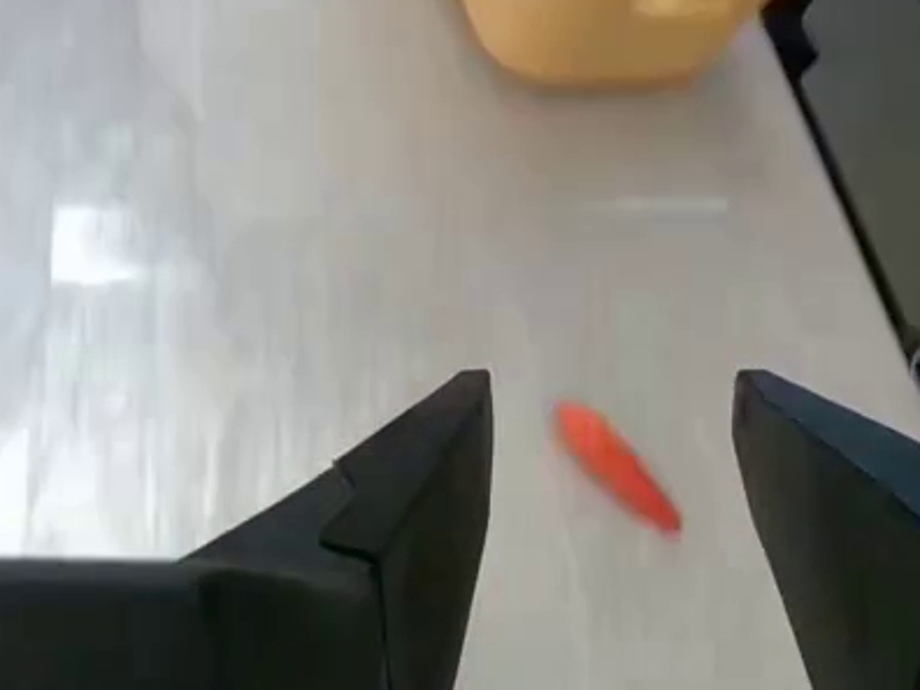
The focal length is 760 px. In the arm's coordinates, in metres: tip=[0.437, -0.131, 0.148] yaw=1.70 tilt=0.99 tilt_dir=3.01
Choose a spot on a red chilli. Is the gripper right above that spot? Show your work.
Red chilli: at (616, 468)
Going straight down, the gripper lands at: (411, 602)
Offset right in the image ≈ 0.060 m
Offset up in the image ≈ 0.043 m
Image right, in the arm's axes = (cos(yaw), sin(yaw)) = (cos(1.70), sin(1.70)) = (-0.129, 0.992)
Image up, in the arm's axes = (-sin(yaw), cos(yaw)) = (-0.992, -0.129)
Move = offset right × image right + offset up × image up = 0.060 × (-0.129, 0.992) + 0.043 × (-0.992, -0.129) = (-0.050, 0.054) m
New position = tip + move = (0.437, -0.131) + (-0.050, 0.054) = (0.387, -0.077) m
Length of the move = √((-0.050)² + 0.054²) = 0.074 m
Lined up (within 0.02 m)? 0.074 ≥ 0.02, so no
